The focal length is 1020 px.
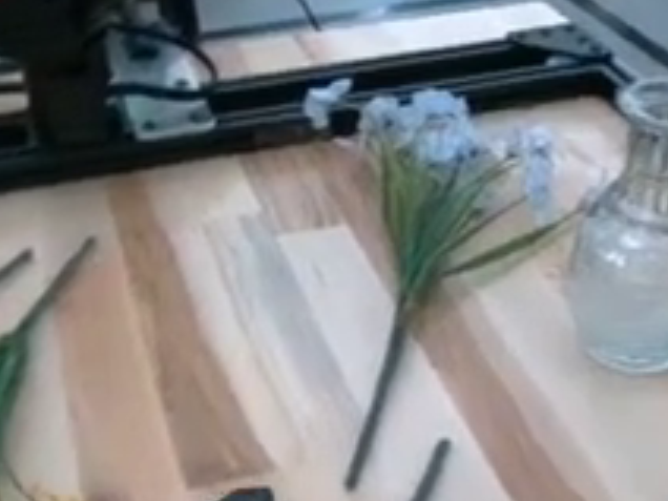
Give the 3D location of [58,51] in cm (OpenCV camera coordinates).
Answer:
(-16.2, -11.6, 62.6)

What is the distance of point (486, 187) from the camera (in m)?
0.63

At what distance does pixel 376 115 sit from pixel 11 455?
335mm

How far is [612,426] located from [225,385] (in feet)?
0.62

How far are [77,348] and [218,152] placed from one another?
20.9 centimetres

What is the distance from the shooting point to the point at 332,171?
674 mm

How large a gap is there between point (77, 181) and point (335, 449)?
0.30 metres

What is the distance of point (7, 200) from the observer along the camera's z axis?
25.72 inches

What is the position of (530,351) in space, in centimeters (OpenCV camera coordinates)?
(10.2, 5.2, 51.7)

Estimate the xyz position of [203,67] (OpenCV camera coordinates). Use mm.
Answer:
(-95, -132, 774)

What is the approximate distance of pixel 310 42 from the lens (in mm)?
834

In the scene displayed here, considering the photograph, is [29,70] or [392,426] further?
[29,70]

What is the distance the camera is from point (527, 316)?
54.0 cm

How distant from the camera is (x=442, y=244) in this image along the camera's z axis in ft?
1.90

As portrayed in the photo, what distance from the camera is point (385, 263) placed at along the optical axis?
23.07 inches

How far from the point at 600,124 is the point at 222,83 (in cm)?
26.7

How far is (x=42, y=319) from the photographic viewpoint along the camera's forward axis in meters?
0.55

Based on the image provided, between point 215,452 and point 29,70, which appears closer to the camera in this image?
point 215,452

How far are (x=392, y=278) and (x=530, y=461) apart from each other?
15.5 centimetres

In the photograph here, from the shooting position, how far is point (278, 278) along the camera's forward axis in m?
0.58
